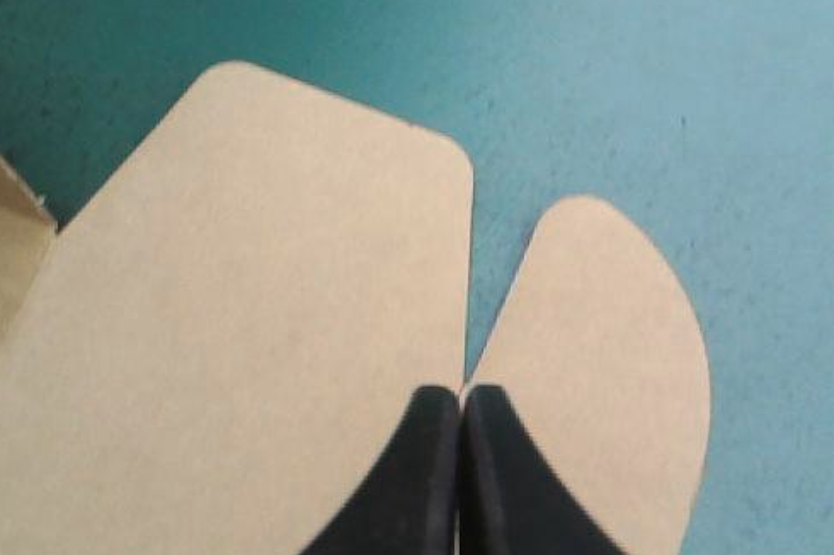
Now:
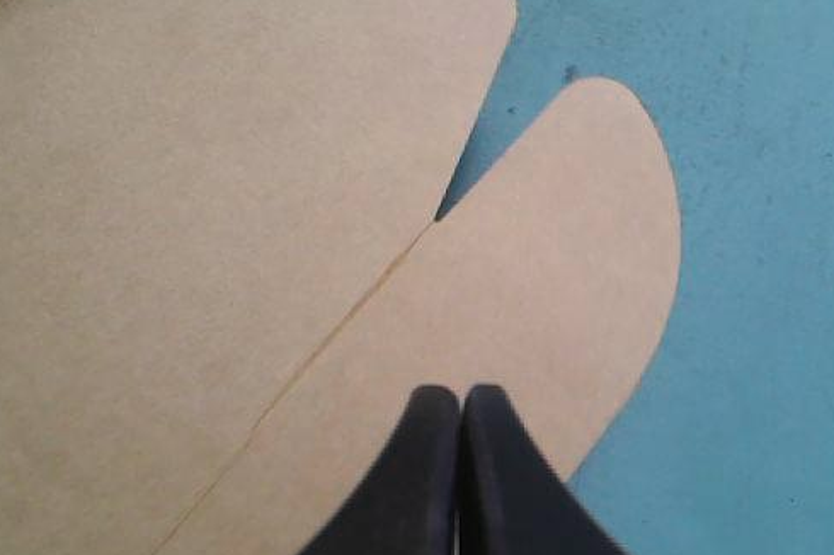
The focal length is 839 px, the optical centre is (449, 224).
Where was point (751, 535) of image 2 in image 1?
out of view
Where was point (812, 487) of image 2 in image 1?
out of view
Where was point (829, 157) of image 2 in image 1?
out of view
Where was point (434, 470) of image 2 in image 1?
on the gripper
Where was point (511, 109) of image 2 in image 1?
hidden
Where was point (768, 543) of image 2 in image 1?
out of view
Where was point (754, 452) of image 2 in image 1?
out of view
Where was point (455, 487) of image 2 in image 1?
on the gripper
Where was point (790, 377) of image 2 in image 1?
out of view
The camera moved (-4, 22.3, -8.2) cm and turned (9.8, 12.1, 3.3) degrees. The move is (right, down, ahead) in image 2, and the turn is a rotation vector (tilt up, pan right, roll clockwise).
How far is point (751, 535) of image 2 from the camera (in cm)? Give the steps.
Match in image 1: out of view, so can't triangulate
Estimated depth ≈ 33.5 cm
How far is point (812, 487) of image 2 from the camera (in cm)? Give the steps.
Match in image 1: out of view, so can't triangulate
Estimated depth ≈ 34.6 cm
